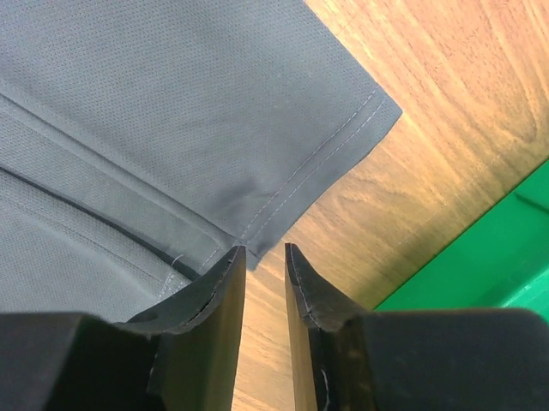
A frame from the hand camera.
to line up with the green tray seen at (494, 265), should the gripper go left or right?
right

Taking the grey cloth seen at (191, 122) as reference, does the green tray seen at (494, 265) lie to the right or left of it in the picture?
right

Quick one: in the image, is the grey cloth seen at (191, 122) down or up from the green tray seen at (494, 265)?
up

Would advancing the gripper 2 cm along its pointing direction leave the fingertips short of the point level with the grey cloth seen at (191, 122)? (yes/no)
Yes.

